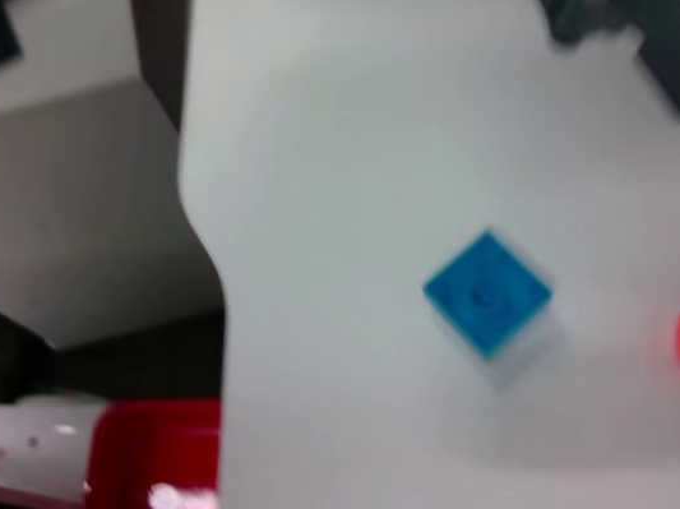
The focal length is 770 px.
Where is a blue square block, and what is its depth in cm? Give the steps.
Pixel: (486, 292)
Opposite edges: (455, 259), (521, 327)
Size in the image = sqrt((521 - 455)**2 + (327 - 259)**2) = 95 px
Physical size ~ 3.3 cm
Distance = focal length * physical size / size in the image = 770 * 3.3 / 95 = 26.7 cm
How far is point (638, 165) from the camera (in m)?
0.291
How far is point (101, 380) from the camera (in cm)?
108.6
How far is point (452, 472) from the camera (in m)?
0.262
